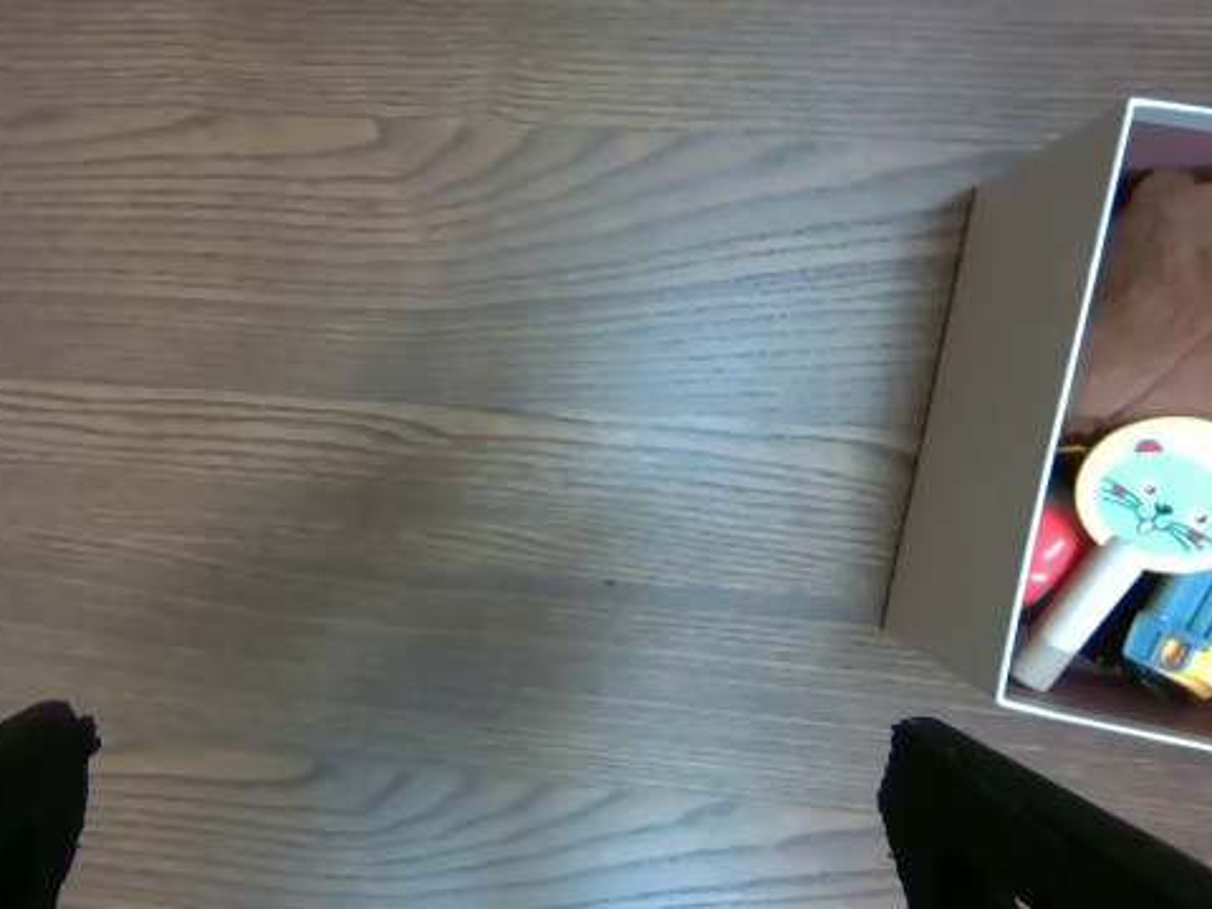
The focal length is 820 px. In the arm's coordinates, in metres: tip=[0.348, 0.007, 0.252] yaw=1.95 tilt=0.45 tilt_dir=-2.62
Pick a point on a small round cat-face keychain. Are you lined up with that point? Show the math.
Small round cat-face keychain: pixel (1175, 478)
Spot straight below the gripper: (528, 529)
Error right in the picture ≈ 0.206 m
Error up in the picture ≈ 0.027 m
Picture right, in the arm's axes = (cos(yaw), sin(yaw)) = (cos(1.95), sin(1.95)) = (-0.370, 0.929)
Picture up, in the arm's axes = (-sin(yaw), cos(yaw)) = (-0.929, -0.370)
Move = error right · picture right + error up · picture up = 0.206 · (-0.370, 0.929) + 0.027 · (-0.929, -0.370) = (-0.101, 0.181) m
Goal = tip + move = (0.348, 0.007) + (-0.101, 0.181) = (0.247, 0.188) m
Distance to move = √((-0.101)² + 0.181²) = 0.207 m
Lined up (within 0.02 m)? 0.207 ≥ 0.02, so no
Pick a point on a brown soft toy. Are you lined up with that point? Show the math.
Brown soft toy: pixel (1190, 324)
Spot straight below the gripper: (528, 529)
Error right in the picture ≈ 0.207 m
Error up in the picture ≈ 0.076 m
Picture right, in the arm's axes = (cos(yaw), sin(yaw)) = (cos(1.95), sin(1.95)) = (-0.370, 0.929)
Picture up, in the arm's axes = (-sin(yaw), cos(yaw)) = (-0.929, -0.370)
Move = error right · picture right + error up · picture up = 0.207 · (-0.370, 0.929) + 0.076 · (-0.929, -0.370) = (-0.147, 0.164) m
Goal = tip + move = (0.348, 0.007) + (-0.147, 0.164) = (0.201, 0.171) m
Distance to move = √((-0.147)² + 0.164²) = 0.220 m
Lined up (within 0.02 m)? 0.220 ≥ 0.02, so no
